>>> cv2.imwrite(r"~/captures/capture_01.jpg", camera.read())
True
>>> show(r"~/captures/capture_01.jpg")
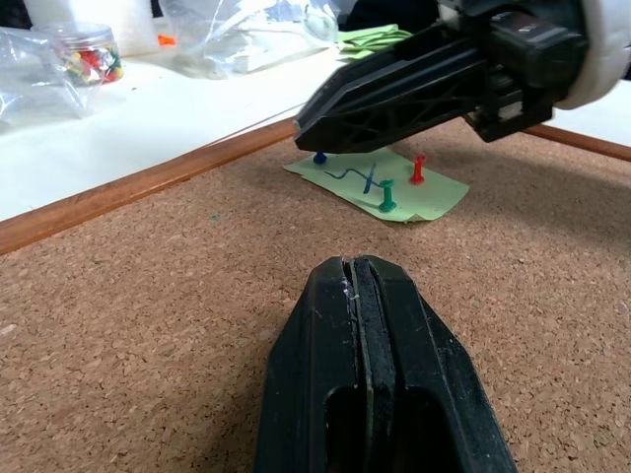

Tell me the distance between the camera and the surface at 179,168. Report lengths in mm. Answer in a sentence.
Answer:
In camera coordinates, the surface at 179,168 has a depth of 182 millimetres.
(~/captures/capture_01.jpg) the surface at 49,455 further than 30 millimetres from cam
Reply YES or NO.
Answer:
YES.
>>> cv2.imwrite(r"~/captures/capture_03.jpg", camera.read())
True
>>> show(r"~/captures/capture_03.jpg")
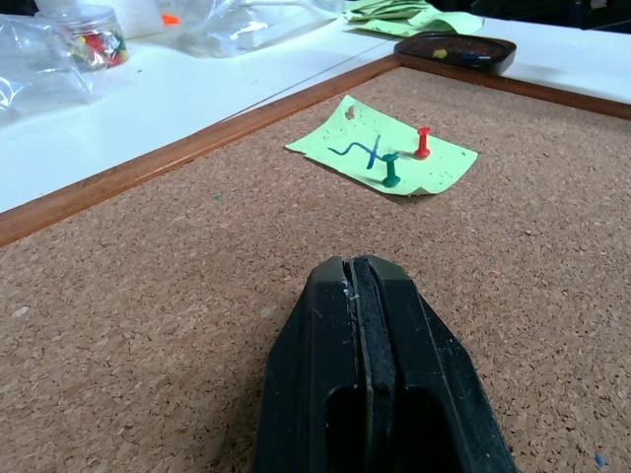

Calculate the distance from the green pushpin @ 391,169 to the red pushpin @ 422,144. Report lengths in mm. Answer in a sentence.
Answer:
The distance separating the green pushpin @ 391,169 and the red pushpin @ 422,144 is roughly 30 millimetres.
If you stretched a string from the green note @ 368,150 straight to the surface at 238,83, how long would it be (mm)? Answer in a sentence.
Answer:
The distance from the green note @ 368,150 to the surface at 238,83 is 158 millimetres.
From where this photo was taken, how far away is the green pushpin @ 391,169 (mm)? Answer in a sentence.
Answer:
The camera is separated from the green pushpin @ 391,169 by 163 millimetres.
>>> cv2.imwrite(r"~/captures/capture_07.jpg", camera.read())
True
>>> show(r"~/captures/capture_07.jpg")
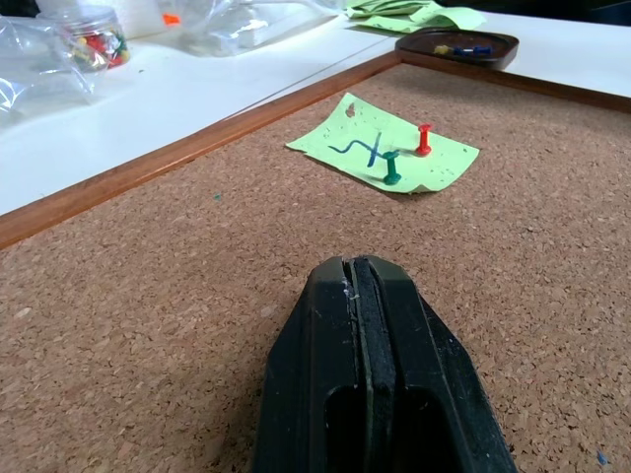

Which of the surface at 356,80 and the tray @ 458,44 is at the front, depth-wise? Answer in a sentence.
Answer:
Of the surface at 356,80 and the tray @ 458,44, the one in front from the camera's view is the surface at 356,80.
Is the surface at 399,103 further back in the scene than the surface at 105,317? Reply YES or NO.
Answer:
YES.
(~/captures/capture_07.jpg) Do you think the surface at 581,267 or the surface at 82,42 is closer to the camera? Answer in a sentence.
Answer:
Depth-wise, of the surface at 581,267 and the surface at 82,42, the nearer is the surface at 581,267.
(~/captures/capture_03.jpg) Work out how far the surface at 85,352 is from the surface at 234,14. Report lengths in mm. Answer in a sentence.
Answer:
Between the surface at 85,352 and the surface at 234,14, the distance is 335 millimetres.
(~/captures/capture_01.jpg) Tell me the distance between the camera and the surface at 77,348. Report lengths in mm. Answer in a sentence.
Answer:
From the lens, the surface at 77,348 is about 104 millimetres away.
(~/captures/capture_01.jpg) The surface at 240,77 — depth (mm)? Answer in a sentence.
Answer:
From the look of it, the surface at 240,77 is 364 millimetres from the camera.
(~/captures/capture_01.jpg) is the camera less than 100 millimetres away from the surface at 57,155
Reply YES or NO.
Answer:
NO.
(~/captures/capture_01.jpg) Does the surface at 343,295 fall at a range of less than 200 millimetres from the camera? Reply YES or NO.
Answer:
YES.
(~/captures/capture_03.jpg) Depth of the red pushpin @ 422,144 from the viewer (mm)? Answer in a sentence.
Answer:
The distance from the camera to the red pushpin @ 422,144 is 182 millimetres.
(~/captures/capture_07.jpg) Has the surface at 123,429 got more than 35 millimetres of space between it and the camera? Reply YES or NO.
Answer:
YES.
